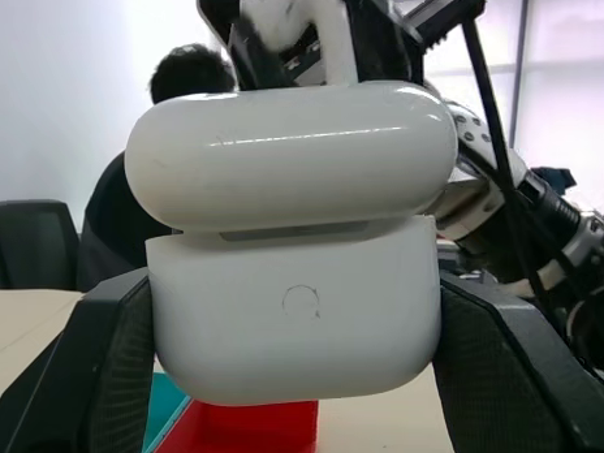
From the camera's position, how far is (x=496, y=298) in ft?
0.27

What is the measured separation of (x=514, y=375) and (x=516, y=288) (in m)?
0.24

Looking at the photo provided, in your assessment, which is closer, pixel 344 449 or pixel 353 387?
pixel 353 387

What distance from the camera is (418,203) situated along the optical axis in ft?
0.28

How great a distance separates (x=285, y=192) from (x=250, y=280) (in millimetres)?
16

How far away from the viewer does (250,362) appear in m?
0.08

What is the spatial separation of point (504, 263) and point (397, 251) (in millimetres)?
221

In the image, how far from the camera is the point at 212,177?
79 millimetres

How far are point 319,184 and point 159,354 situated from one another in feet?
0.14

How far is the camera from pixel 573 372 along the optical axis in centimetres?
6.5

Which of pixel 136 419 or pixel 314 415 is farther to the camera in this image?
pixel 314 415

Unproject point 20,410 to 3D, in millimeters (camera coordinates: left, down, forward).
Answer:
(35, 23, 59)

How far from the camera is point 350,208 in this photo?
3.29 inches

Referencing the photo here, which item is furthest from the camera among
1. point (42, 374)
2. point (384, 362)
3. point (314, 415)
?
point (314, 415)

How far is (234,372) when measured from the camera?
3.31 inches

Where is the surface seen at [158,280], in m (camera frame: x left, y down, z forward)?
(0.025, 0.009, 0.088)

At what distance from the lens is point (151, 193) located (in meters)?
0.08

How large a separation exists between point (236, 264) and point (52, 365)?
33 mm

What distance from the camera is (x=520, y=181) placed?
0.27 metres

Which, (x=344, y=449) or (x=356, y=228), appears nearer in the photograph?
(x=356, y=228)

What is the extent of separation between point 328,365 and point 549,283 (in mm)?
234

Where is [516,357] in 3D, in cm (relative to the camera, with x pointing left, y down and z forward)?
(-2.7, 1.7, 6.7)

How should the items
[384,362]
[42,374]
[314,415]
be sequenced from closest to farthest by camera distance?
[42,374] → [384,362] → [314,415]
